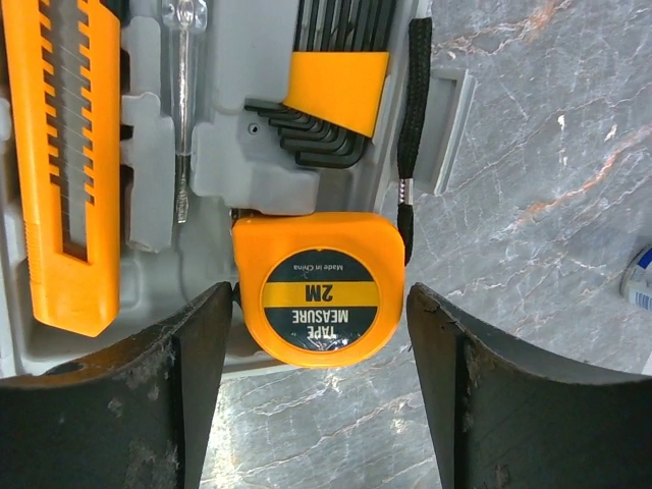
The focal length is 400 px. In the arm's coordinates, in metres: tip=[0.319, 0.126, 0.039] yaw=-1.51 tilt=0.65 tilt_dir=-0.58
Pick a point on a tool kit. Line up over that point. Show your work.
Tool kit: pixel (194, 145)
Where the gripper would land: (318, 293)
Offset right in the image ~ -0.037 m
Offset up in the image ~ 0.055 m
Image right, in the arm's axes = (cos(yaw), sin(yaw)) = (cos(-1.51), sin(-1.51)) = (0.061, -0.998)
Image up, in the arm's axes = (-sin(yaw), cos(yaw)) = (0.998, 0.061)
Move = offset right * image right + offset up * image up = -0.037 * (0.061, -0.998) + 0.055 * (0.998, 0.061) = (0.053, 0.040) m
Target = tip + move = (0.319, 0.126) + (0.053, 0.040) = (0.372, 0.166) m
Distance to move = sqrt(0.053**2 + 0.040**2) = 0.066 m
Lined up before moving (within 0.02 m)? 0.066 >= 0.02, so no
